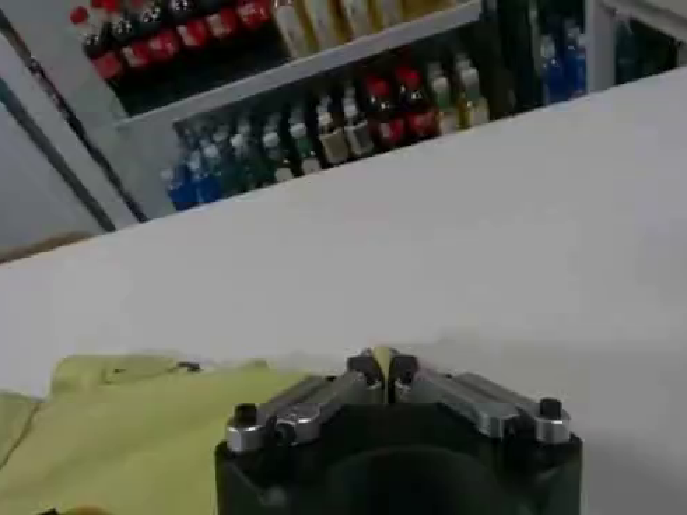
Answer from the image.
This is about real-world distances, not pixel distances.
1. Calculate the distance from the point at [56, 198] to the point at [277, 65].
55.6 inches
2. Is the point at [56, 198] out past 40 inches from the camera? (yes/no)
Yes
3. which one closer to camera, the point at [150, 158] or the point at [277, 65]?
The point at [277, 65]
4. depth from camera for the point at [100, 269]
17.1 inches
